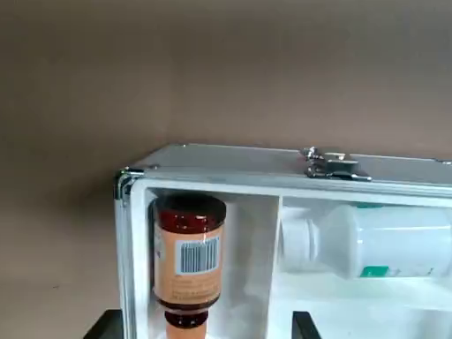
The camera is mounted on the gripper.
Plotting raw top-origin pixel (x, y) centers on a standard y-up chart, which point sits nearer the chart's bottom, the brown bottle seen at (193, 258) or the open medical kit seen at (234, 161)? The open medical kit
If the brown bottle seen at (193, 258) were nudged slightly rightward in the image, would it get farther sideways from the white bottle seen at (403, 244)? No
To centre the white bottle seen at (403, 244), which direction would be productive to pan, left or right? Right
